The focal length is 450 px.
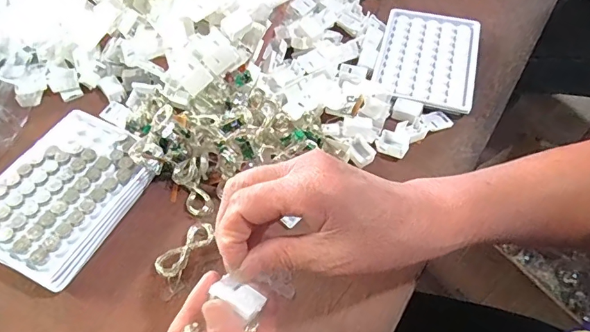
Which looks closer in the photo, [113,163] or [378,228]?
[378,228]

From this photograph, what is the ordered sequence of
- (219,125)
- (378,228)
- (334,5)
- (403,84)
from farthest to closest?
(334,5)
(403,84)
(219,125)
(378,228)

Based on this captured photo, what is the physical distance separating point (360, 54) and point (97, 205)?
0.290 meters

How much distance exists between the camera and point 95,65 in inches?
17.52

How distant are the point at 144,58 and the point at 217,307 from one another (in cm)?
27.0

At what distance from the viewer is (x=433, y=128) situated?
41.1 centimetres

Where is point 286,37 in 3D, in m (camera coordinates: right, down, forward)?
(-0.009, -0.131, 0.463)

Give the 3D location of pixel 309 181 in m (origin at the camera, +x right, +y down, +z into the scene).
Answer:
(0.007, 0.008, 0.224)

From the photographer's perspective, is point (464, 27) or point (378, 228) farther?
point (464, 27)

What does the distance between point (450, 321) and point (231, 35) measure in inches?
25.03

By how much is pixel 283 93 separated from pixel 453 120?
0.161 metres

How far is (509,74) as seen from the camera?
470 mm

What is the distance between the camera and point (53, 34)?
1.458 ft

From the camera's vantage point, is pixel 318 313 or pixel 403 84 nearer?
pixel 318 313

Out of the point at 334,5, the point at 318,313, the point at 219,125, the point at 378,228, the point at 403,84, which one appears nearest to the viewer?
the point at 378,228

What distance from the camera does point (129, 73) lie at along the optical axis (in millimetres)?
440

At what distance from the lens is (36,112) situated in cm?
43.6

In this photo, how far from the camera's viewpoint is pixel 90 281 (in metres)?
0.331

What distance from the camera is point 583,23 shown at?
2.664 feet

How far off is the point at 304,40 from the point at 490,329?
599mm

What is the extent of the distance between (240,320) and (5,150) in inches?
12.06

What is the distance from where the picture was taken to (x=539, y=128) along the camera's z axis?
4.226 feet

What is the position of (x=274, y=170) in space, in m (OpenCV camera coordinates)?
(-0.011, 0.003, 0.247)
